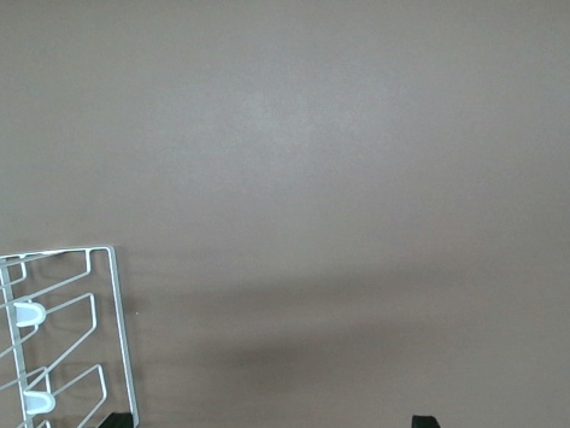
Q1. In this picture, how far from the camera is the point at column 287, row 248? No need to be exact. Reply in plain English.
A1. Maybe 21 inches.

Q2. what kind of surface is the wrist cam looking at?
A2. plain grey-brown flat surface

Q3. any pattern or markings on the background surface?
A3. No real pattern, it's plain and smooth with soft shadow bands in the lower part and a faint bright sheen near the top.

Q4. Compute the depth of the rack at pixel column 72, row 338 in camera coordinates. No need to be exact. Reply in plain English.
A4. Approximately 22 inches.

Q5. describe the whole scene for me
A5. A mostly empty grey-brown surface with a white wire rack partly in view at the lower left. Two small dark tips, probably the gripper's, poke in at the bottom edge. Soft shadows fall across the lower part of the surface.

